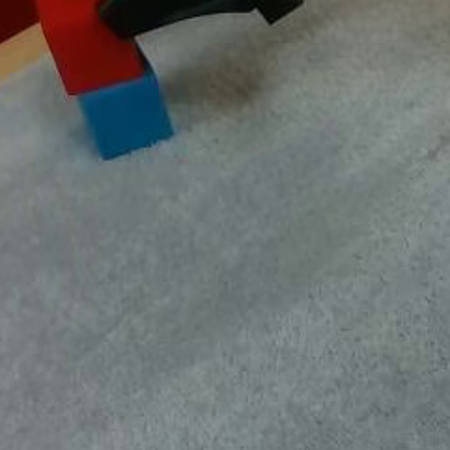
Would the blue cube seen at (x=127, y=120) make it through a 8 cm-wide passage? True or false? true
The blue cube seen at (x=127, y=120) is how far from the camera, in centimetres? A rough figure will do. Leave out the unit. 57
